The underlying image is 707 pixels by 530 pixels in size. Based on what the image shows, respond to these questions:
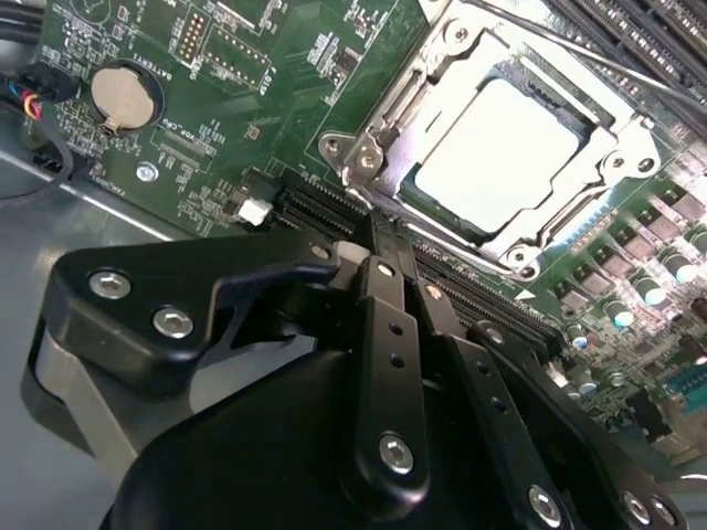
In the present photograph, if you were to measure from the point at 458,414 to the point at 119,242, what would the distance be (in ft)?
0.437

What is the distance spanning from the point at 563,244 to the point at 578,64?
6.7 centimetres

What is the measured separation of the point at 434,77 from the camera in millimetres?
134

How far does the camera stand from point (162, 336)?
67 mm

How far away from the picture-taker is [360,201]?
0.533 feet

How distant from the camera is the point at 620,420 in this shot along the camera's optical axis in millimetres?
224

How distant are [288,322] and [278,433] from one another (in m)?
0.043

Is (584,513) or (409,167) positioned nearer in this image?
(584,513)

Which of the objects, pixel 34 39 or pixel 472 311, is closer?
pixel 34 39

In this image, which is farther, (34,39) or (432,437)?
(34,39)

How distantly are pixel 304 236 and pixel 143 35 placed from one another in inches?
3.40

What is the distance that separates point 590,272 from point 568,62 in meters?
0.080

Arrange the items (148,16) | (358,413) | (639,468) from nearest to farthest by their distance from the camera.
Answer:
(358,413) → (639,468) → (148,16)

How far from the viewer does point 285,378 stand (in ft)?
0.249

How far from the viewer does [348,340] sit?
0.308ft

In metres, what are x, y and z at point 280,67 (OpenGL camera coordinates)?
(-0.023, 0.062, -0.139)

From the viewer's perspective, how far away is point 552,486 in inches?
2.73

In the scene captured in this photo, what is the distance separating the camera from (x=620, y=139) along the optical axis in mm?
144

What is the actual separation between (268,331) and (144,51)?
10.2 cm

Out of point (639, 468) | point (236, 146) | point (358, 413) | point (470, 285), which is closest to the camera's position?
point (358, 413)

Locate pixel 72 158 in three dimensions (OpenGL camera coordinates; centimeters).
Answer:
(-9.3, 3.5, -14.5)

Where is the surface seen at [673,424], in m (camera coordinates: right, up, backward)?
(0.151, -0.076, -0.203)

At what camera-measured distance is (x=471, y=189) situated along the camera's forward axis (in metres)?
0.151
